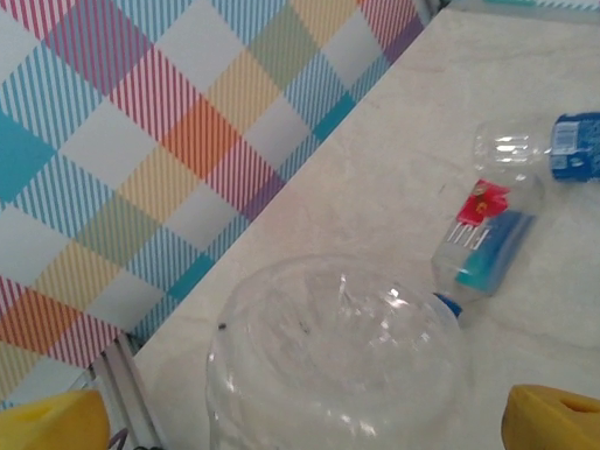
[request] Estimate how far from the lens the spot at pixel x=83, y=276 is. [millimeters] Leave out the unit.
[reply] 637
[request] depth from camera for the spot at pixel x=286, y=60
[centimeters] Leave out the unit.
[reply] 66.7
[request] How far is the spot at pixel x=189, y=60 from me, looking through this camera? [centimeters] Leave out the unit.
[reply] 59.1
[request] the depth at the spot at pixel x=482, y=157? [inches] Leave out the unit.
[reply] 18.1
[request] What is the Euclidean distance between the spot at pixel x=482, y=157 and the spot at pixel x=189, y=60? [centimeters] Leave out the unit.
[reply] 37.8
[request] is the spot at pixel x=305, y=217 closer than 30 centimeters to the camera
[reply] no
